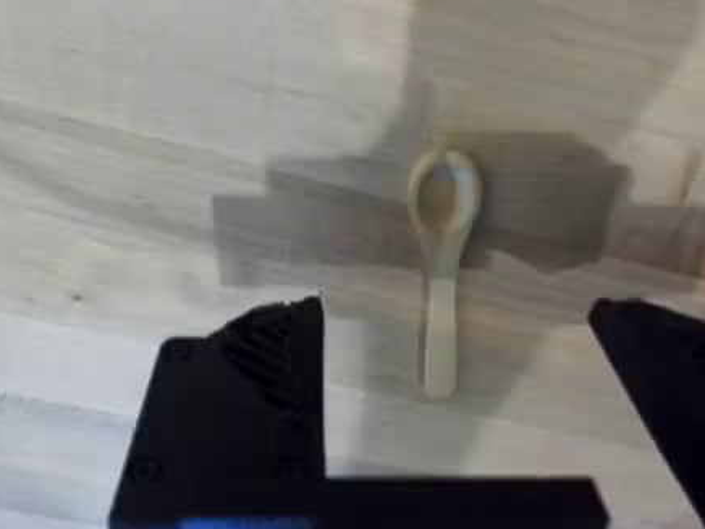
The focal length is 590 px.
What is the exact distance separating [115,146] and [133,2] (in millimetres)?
47

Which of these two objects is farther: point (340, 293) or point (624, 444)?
point (624, 444)

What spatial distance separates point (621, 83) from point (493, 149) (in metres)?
0.04

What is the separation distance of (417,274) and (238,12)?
11.1 cm

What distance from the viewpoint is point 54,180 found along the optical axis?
0.20m

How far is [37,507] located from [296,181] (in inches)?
9.25

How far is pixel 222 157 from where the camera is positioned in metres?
0.20

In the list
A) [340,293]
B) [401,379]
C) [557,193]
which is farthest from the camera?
[401,379]

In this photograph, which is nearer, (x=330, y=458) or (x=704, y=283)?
(x=704, y=283)

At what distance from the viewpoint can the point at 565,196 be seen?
0.21 metres

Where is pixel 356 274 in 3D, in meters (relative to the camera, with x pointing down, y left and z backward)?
(0.004, -0.001, -0.227)

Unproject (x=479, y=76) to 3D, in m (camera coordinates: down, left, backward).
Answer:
(-0.059, -0.040, -0.188)

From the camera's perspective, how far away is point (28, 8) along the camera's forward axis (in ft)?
0.57

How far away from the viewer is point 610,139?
0.20 meters

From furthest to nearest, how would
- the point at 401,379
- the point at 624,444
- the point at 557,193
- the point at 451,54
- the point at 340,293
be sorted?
the point at 624,444 > the point at 401,379 > the point at 340,293 > the point at 557,193 > the point at 451,54

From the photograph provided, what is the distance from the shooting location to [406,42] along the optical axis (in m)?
0.18

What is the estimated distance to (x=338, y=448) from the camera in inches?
10.98

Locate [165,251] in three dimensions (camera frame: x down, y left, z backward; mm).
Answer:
(-5, 71, -220)

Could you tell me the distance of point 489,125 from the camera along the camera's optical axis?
197mm

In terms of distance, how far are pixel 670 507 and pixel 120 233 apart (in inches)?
11.61

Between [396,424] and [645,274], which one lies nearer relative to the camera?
[645,274]

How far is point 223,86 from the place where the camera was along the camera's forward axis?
18.8 centimetres

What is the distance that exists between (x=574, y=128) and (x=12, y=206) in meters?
0.20
